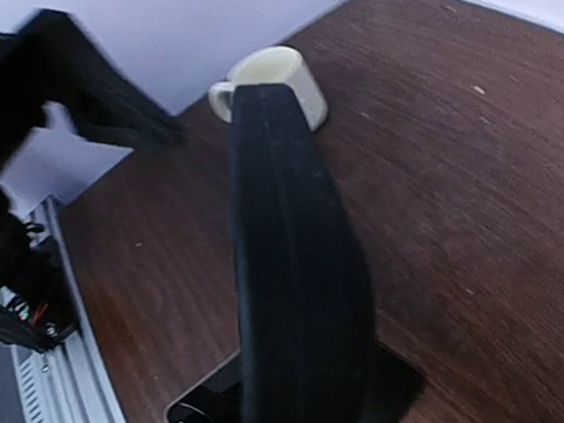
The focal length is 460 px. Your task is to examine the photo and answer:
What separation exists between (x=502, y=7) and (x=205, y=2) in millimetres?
463

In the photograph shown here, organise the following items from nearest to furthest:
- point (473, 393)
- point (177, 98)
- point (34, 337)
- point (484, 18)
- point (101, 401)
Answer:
point (34, 337), point (473, 393), point (101, 401), point (484, 18), point (177, 98)

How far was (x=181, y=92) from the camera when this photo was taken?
2.469ft

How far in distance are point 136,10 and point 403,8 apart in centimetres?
41.7

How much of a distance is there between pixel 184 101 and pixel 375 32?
334 mm

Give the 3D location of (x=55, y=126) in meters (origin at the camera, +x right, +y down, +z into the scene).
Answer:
(-0.346, -0.135, 0.645)

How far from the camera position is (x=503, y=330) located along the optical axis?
1.066 ft

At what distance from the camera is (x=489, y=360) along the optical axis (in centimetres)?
31.5

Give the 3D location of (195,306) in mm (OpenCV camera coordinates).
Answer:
(-88, 96, 457)

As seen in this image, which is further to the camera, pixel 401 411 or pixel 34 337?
pixel 401 411

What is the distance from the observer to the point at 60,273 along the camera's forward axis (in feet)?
1.869

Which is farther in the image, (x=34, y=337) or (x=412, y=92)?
(x=412, y=92)

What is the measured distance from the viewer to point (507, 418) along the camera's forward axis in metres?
0.282

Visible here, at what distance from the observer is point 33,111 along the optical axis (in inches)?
7.82

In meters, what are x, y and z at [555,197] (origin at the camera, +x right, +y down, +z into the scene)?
(0.252, -0.017, 0.377)

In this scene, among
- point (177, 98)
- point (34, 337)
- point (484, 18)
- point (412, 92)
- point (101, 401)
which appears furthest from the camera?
point (177, 98)

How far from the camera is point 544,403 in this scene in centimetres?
27.7

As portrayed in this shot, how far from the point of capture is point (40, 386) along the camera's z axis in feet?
1.522

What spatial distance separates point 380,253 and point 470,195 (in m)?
0.104

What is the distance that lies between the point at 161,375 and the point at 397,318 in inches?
9.03

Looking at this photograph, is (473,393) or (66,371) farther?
(66,371)

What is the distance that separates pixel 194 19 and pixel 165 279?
0.438 metres

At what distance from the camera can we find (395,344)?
0.354m
